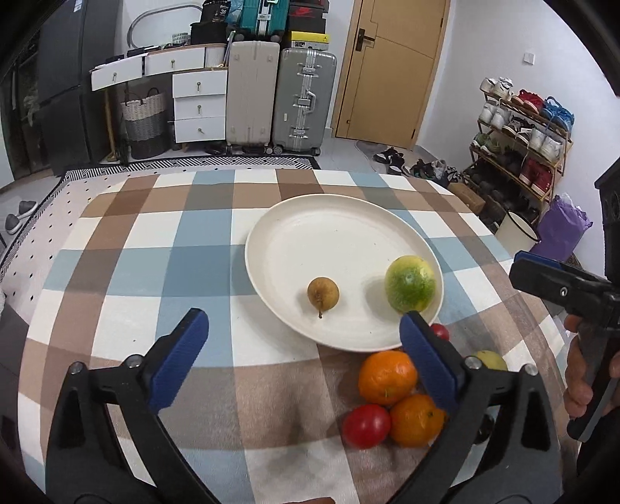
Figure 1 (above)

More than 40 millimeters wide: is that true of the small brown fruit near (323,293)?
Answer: no
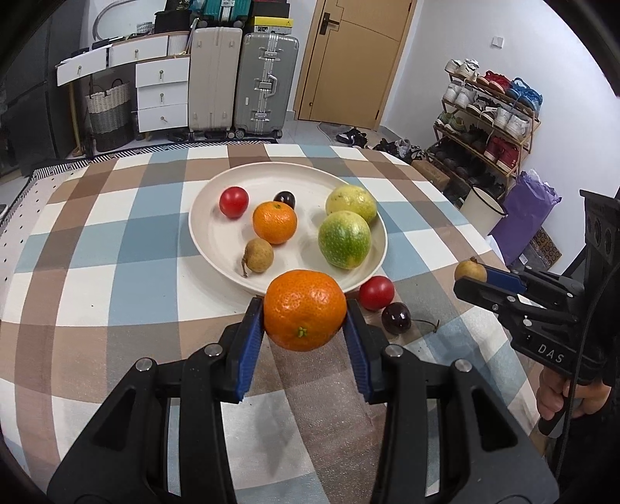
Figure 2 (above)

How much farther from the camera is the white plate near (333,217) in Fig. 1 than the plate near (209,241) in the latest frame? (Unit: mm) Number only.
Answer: 81
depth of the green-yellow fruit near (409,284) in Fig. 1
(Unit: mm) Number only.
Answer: 177
